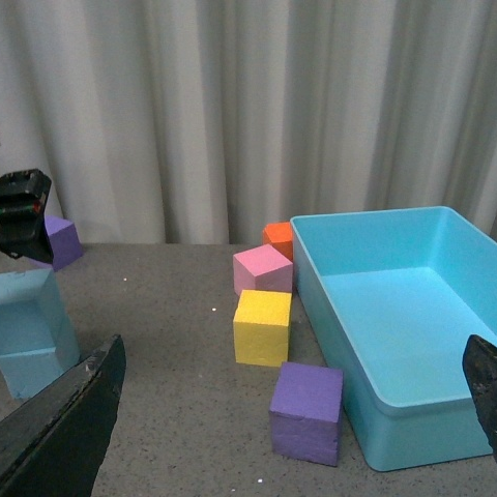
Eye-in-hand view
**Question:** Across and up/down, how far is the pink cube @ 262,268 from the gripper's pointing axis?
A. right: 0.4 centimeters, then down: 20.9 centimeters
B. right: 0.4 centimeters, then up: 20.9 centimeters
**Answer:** A

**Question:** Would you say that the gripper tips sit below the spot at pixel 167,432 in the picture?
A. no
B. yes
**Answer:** A

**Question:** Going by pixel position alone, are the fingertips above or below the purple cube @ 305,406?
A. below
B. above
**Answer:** B

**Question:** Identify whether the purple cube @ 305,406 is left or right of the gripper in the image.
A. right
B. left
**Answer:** A

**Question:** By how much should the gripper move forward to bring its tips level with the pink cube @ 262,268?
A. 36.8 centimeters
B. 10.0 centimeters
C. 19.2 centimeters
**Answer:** A

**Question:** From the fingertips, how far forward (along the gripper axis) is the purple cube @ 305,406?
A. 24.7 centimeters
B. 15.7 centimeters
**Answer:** B

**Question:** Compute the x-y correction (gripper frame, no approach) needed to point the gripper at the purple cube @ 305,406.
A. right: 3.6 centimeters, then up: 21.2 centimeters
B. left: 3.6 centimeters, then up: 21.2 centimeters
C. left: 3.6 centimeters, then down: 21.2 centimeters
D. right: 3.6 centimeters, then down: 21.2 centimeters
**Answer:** D

